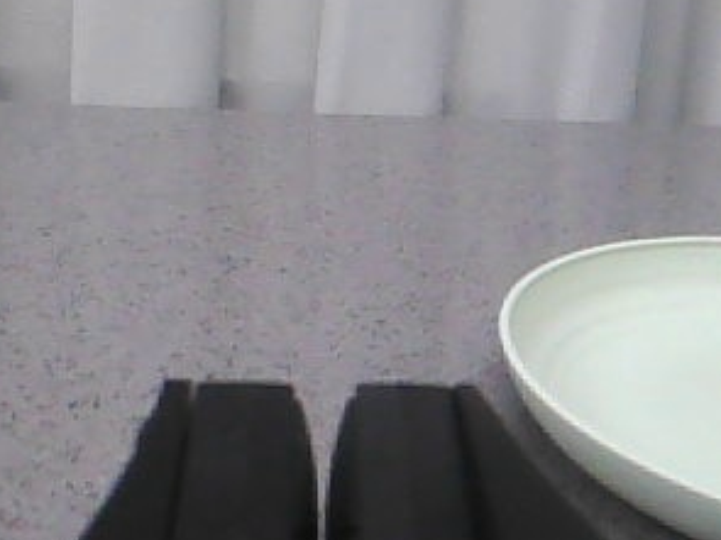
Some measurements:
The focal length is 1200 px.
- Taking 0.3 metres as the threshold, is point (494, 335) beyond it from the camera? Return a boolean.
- True
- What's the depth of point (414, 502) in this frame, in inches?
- Depth: 3.9 inches.
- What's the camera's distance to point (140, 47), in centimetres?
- I'd say 70.7 centimetres.
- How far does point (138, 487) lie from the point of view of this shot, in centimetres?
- I'd say 9.5 centimetres.
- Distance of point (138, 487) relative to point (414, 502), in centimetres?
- Approximately 2.2 centimetres.
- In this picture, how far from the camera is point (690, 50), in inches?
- Close to 28.9 inches.
